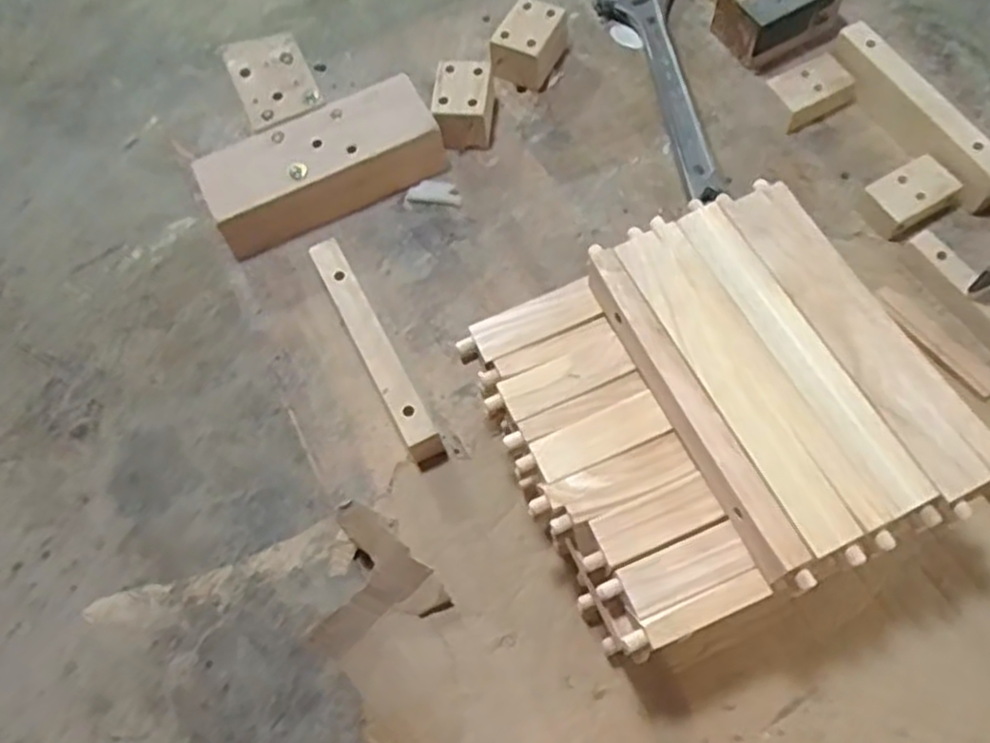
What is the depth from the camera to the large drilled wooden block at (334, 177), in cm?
74.9
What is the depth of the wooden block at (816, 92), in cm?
77.1
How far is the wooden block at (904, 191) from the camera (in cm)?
71.3
